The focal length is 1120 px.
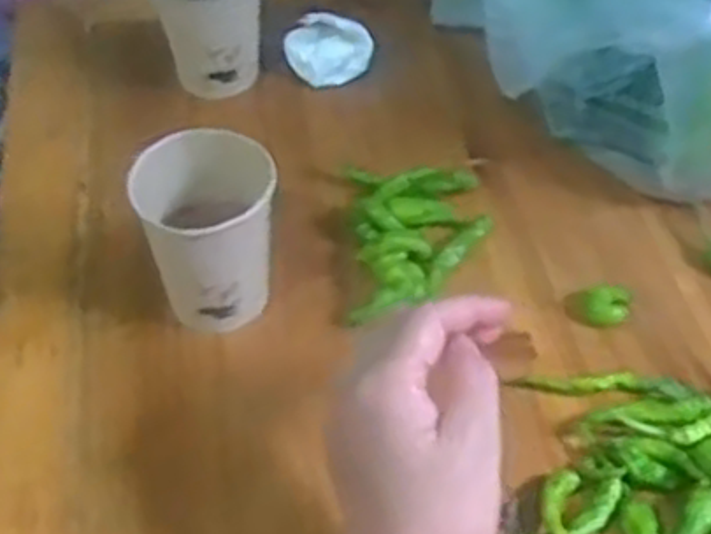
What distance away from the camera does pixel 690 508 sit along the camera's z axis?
506 mm

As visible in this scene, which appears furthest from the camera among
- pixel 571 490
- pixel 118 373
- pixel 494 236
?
pixel 494 236

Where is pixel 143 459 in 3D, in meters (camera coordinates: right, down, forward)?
(-0.102, 0.092, 0.535)

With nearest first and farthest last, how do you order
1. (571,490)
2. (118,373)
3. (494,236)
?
(571,490) → (118,373) → (494,236)

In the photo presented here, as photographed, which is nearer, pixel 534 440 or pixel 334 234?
pixel 534 440

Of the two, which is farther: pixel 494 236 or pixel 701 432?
pixel 494 236

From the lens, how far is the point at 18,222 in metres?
0.648

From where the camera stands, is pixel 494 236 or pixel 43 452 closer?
pixel 43 452

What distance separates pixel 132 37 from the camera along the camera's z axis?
0.771 meters

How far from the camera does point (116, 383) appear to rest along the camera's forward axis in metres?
0.565

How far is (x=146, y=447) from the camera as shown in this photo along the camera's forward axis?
539mm

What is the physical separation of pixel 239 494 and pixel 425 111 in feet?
1.013

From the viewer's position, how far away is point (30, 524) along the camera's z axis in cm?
50.7

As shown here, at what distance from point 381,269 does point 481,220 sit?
7.4 cm

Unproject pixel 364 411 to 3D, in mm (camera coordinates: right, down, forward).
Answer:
(3, 57, 443)

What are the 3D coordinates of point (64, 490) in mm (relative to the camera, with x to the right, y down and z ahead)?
(-136, 104, 520)

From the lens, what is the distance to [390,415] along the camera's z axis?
1.441 ft

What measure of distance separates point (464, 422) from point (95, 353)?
225 millimetres

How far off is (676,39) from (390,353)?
9.76 inches

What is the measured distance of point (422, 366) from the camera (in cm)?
44.9

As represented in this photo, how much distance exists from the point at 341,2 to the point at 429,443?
0.447 meters

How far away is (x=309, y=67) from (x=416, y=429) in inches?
13.66

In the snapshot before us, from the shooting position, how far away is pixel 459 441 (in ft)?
1.438
